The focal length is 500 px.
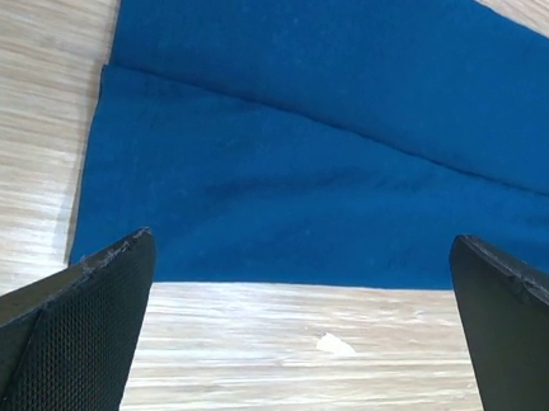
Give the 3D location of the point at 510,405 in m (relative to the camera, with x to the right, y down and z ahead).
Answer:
(0.050, 0.043, 0.105)

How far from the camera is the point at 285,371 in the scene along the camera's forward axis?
336mm

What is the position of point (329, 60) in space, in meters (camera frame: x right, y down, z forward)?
(0.032, -0.085, 0.287)

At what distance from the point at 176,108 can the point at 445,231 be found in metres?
0.209

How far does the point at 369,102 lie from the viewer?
1.000 feet

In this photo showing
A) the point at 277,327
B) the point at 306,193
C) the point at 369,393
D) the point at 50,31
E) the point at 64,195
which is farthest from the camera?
the point at 369,393

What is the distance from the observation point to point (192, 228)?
28.0cm

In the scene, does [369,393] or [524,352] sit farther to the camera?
[369,393]

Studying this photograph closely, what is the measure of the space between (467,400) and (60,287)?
1.359 feet

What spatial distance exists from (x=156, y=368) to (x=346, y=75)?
0.204 meters

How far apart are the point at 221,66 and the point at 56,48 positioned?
0.257 ft

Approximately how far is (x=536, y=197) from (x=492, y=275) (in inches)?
12.25

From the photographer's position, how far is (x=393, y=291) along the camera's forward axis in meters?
0.357

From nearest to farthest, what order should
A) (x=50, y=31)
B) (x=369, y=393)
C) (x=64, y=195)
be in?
1. (x=50, y=31)
2. (x=64, y=195)
3. (x=369, y=393)

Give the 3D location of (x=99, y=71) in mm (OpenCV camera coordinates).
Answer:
(-83, -64, 243)

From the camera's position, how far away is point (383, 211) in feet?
1.074

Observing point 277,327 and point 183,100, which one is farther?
point 277,327

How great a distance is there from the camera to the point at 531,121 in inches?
14.36

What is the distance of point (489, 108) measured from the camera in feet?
1.131

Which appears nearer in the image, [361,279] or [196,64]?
[196,64]

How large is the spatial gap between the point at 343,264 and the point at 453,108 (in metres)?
0.131

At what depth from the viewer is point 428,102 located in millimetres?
323

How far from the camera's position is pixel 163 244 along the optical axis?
0.905 feet
